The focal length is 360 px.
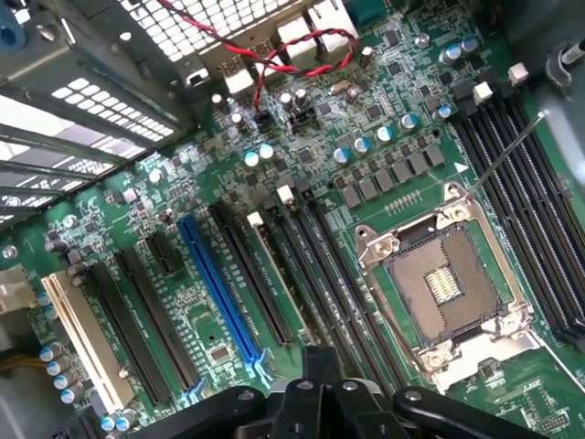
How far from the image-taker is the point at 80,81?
0.377ft

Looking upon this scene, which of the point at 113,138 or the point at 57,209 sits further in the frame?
the point at 57,209

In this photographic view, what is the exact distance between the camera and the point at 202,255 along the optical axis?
20.0 centimetres

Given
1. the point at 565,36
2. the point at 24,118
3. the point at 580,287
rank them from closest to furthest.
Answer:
the point at 24,118 → the point at 565,36 → the point at 580,287

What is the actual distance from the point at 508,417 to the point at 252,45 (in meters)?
0.255

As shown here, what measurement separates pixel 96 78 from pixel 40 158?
62 millimetres

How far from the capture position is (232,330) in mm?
202

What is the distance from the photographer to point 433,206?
0.672 ft

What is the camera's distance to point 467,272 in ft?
0.669

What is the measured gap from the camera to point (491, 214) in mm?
204

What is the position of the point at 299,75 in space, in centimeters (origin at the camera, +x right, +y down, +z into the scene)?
(0.4, -8.4, 20.4)

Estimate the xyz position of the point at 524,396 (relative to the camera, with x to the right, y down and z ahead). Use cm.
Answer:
(13.6, 10.1, 20.7)

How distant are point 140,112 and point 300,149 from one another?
0.288 feet

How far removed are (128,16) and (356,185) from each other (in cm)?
13.4

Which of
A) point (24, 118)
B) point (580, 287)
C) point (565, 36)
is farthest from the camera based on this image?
point (580, 287)

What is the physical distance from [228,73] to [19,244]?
0.529ft

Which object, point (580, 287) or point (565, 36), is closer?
point (565, 36)

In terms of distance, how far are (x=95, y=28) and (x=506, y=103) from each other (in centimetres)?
20.1

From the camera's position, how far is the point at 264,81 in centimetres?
19.7

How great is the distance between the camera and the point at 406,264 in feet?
0.672

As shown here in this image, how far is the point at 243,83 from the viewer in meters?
0.191

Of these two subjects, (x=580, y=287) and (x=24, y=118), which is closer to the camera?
(x=24, y=118)

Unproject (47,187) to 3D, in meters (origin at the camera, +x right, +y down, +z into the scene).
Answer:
(-0.128, -0.019, 0.187)
